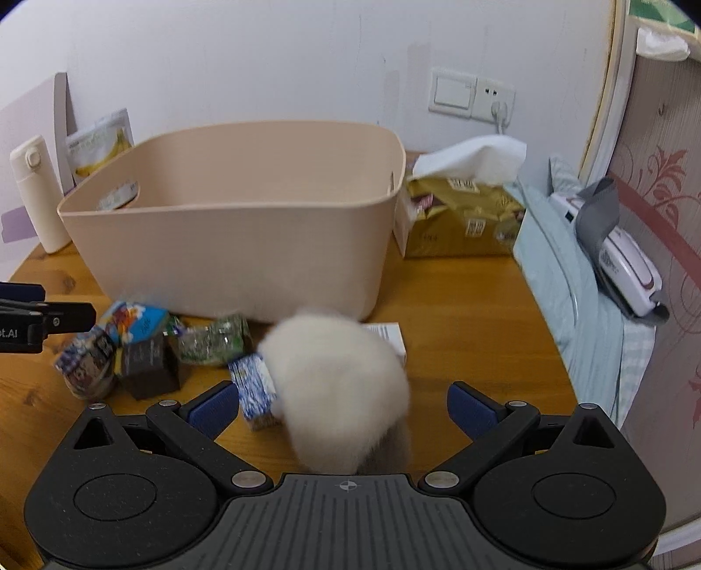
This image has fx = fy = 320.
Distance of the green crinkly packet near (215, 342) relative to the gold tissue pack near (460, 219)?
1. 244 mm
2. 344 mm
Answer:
1. 244 mm
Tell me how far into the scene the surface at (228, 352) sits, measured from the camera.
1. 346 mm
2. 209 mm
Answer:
2. 209 mm
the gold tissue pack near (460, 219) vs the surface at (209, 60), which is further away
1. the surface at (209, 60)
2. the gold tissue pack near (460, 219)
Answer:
1. the surface at (209, 60)
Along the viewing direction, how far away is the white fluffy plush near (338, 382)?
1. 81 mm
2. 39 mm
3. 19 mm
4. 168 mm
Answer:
4. 168 mm
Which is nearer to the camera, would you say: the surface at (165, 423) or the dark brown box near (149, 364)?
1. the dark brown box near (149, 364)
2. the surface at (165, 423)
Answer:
2. the surface at (165, 423)
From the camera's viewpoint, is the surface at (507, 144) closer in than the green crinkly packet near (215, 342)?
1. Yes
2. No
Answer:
2. No
